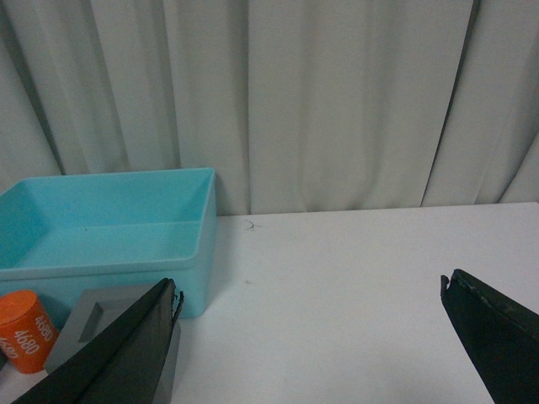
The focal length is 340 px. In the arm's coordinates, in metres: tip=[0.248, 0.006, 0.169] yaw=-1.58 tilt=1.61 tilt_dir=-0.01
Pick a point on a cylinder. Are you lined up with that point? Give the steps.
Cylinder: pixel (25, 331)
Where the gripper would land if lowered vertically: below the picture
Offset right in the picture ≈ -0.258 m
Offset up in the picture ≈ 0.156 m
Picture right, in the arm's axes = (cos(yaw), sin(yaw)) = (cos(-1.58), sin(-1.58)) = (-0.009, -1.000)
Picture up, in the arm's axes = (-sin(yaw), cos(yaw)) = (1.000, -0.009)
Move = offset right × picture right + offset up × picture up = -0.258 × (-0.009, -1.000) + 0.156 × (1.000, -0.009) = (0.158, 0.257) m
New position = tip + move = (0.248, 0.006) + (0.158, 0.257) = (0.406, 0.263) m
Distance to move = √(0.158² + 0.257²) = 0.302 m
Lined up (within 0.02 m)? 0.302 ≥ 0.02, so no
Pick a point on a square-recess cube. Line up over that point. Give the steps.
Square-recess cube: pixel (93, 316)
Where the gripper would land if lowered vertically: below the picture
Offset right in the picture ≈ -0.187 m
Offset up in the picture ≈ 0.159 m
Picture right, in the arm's axes = (cos(yaw), sin(yaw)) = (cos(-1.58), sin(-1.58)) = (-0.009, -1.000)
Picture up, in the arm's axes = (-sin(yaw), cos(yaw)) = (1.000, -0.009)
Move = offset right × picture right + offset up × picture up = -0.187 × (-0.009, -1.000) + 0.159 × (1.000, -0.009) = (0.161, 0.186) m
New position = tip + move = (0.248, 0.006) + (0.161, 0.186) = (0.409, 0.192) m
Distance to move = √(0.161² + 0.186²) = 0.246 m
Lined up before moving (within 0.02 m)? 0.246 ≥ 0.02, so no
